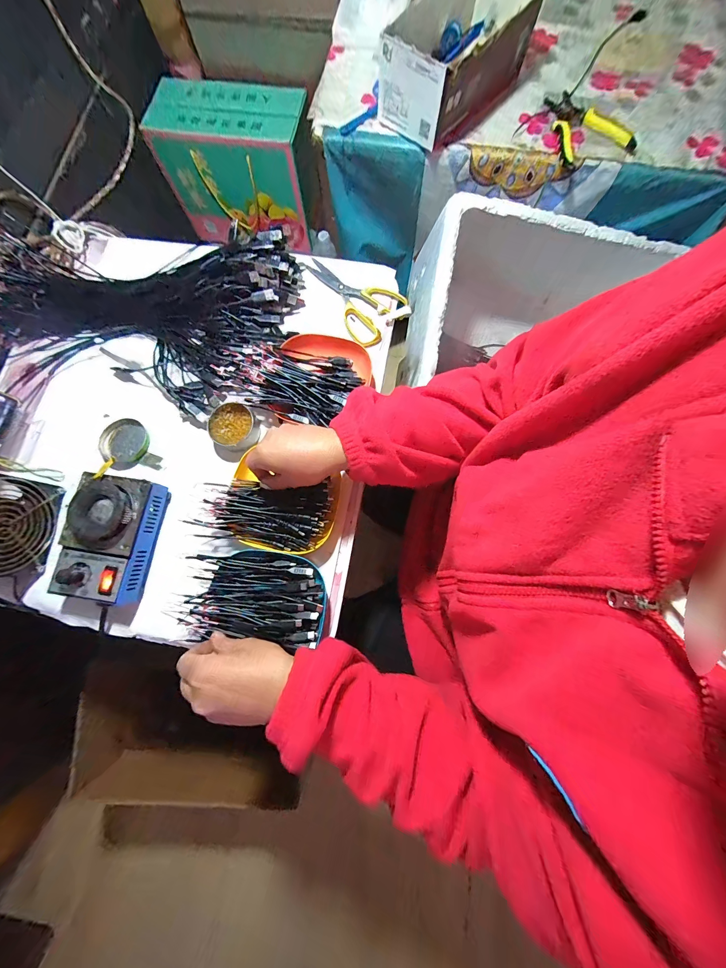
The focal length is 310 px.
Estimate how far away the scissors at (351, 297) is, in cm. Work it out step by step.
Edges: (311, 258), (382, 338)
Actual size across the view ≈ 16.7 cm
Size in pixels = sqrt((382 - 311)^2 + (338 - 258)^2) = 107 px
Depth = focal length * actual size / size in pixels = 310 * 16.7 / 107 = 48.4 cm
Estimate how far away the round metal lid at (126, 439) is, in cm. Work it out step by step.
Edges: (98, 442), (149, 442)
Actual size across the view ≈ 7.4 cm
Size in pixels = 149 - 98 = 51 px
Depth = focal length * actual size / size in pixels = 310 * 7.4 / 51 = 45.0 cm
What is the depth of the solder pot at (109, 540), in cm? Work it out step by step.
Edges: (126, 477), (95, 602)
Actual size across the view ≈ 16.3 cm
Size in pixels = sqrt((126 - 95)^2 + (602 - 477)^2) = 129 px
Depth = focal length * actual size / size in pixels = 310 * 16.3 / 129 = 39.2 cm
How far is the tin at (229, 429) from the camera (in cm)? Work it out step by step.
Edges: (207, 426), (257, 426)
Actual size across the view ≈ 7.0 cm
Size in pixels = 257 - 207 = 50 px
Depth = focal length * actual size / size in pixels = 310 * 7.0 / 50 = 43.4 cm
